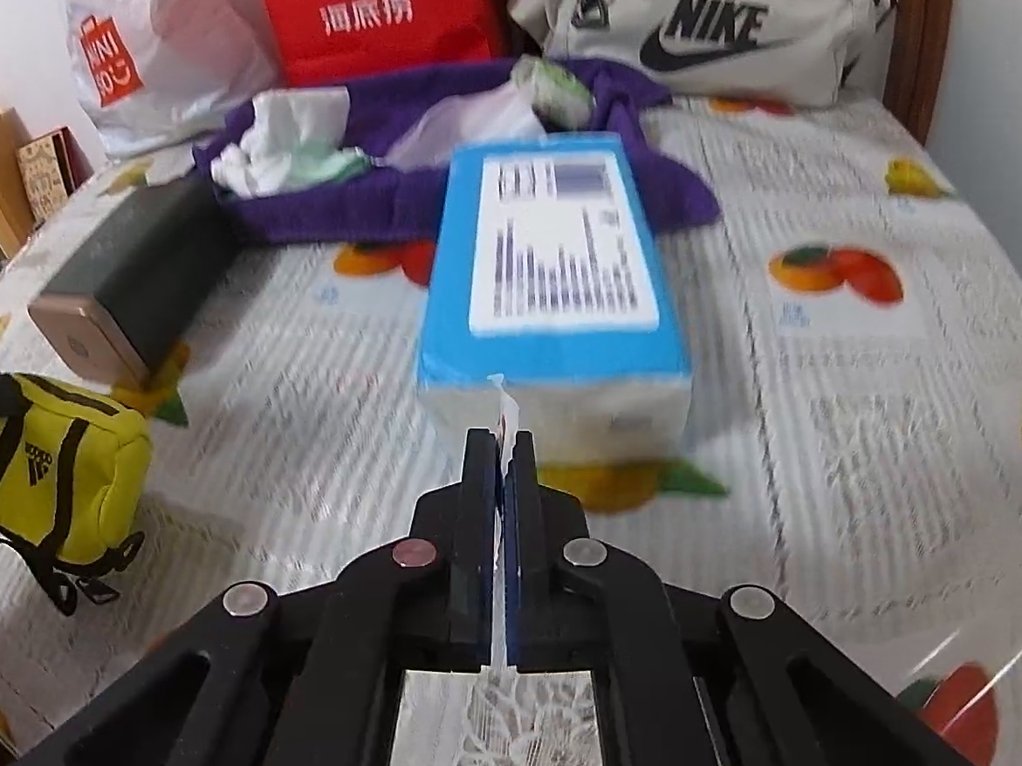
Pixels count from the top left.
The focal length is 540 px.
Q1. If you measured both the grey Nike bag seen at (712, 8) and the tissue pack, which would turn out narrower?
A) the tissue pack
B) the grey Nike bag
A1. A)

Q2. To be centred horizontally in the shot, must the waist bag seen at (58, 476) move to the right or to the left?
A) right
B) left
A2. A)

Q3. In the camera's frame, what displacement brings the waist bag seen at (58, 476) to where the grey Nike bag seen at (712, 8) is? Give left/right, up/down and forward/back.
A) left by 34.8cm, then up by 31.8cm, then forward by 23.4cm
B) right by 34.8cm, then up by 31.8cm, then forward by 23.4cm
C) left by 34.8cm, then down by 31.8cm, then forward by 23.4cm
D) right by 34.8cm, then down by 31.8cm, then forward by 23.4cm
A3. B)

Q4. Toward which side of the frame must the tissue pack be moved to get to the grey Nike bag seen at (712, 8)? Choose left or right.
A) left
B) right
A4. B)

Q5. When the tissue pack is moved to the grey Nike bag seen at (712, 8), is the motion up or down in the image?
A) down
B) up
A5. B)

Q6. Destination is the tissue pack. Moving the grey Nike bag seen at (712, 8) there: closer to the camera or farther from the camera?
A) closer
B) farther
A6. A)

